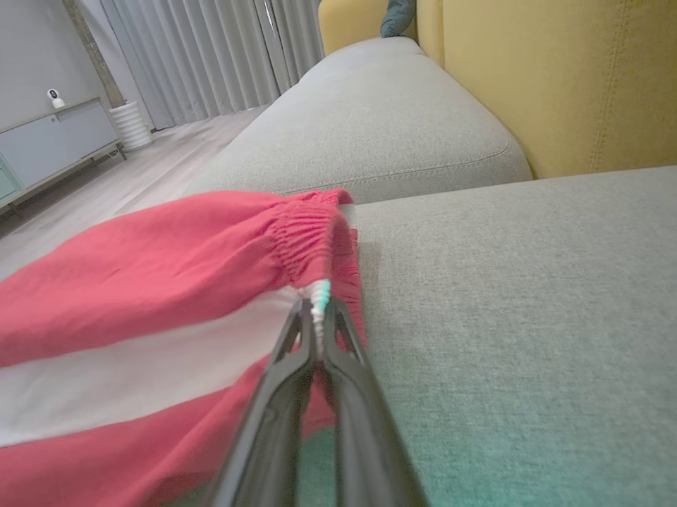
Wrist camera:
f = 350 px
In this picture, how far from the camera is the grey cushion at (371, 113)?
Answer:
Maybe 63.6 centimeters.
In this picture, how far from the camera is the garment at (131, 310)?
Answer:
Maybe 10.7 centimeters.
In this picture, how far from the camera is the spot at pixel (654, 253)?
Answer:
Maybe 18.6 centimeters.
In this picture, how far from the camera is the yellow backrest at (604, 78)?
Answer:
Maybe 37.4 centimeters.
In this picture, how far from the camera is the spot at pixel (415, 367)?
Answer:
Maybe 15.0 centimeters.
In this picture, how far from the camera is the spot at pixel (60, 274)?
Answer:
Maybe 13.5 centimeters.
